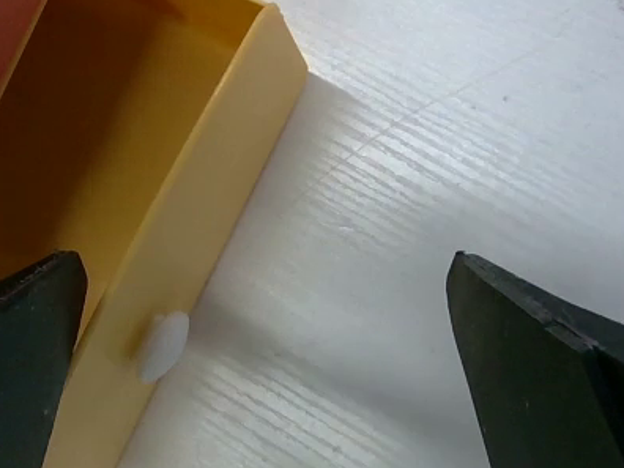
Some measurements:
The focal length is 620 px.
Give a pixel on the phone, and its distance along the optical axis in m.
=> This image doesn't seem to have a phone in it.
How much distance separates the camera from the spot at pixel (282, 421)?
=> 0.201 m
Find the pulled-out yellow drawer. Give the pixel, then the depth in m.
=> (142, 136), 0.207 m
